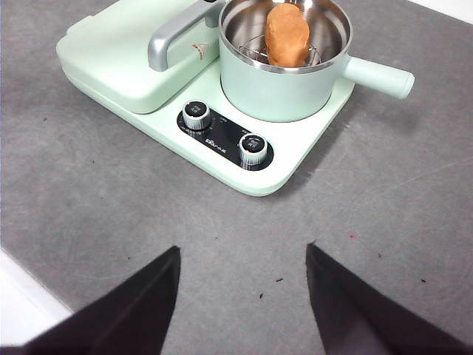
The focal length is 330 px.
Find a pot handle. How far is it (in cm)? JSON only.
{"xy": [393, 81], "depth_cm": 38.2}
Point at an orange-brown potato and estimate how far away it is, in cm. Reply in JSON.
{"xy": [286, 31], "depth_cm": 39.1}
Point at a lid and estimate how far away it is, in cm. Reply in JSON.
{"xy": [102, 51], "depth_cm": 43.0}
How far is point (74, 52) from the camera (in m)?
0.428
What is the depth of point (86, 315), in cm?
7.7
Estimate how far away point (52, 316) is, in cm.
34.9
